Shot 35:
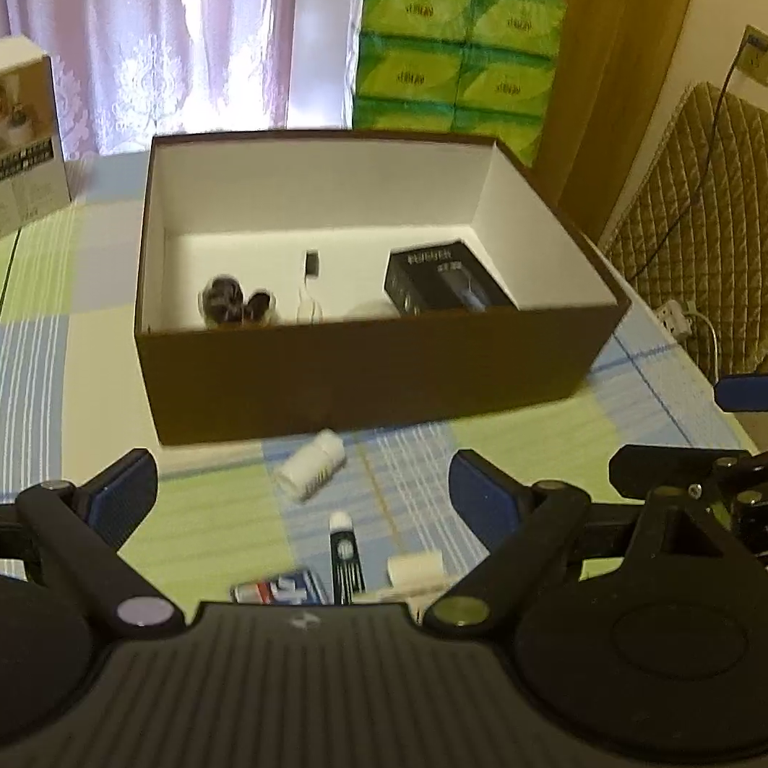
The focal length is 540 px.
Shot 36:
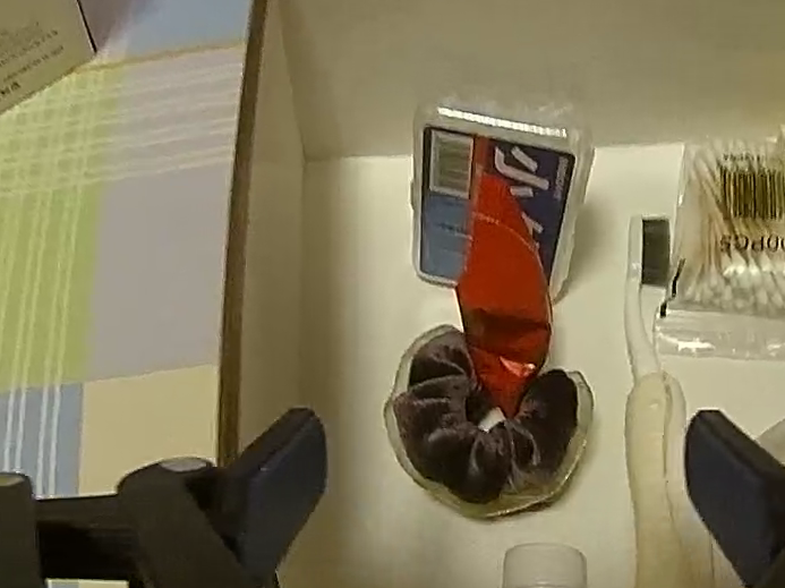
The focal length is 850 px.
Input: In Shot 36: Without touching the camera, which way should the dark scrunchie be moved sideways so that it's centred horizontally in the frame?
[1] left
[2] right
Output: 1
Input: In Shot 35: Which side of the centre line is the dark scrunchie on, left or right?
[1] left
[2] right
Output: 1
